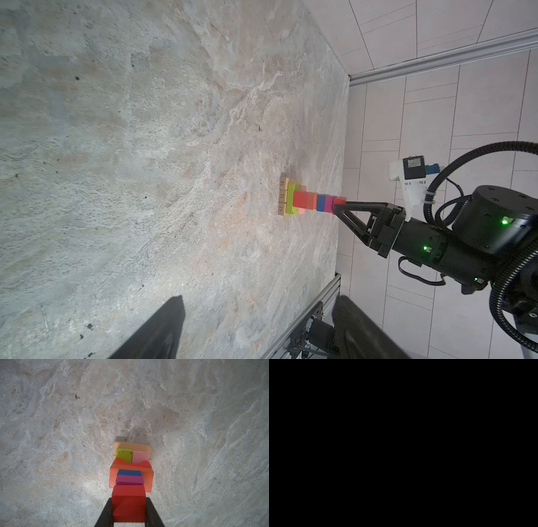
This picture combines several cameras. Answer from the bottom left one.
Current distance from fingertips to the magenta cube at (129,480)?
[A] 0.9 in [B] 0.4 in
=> A
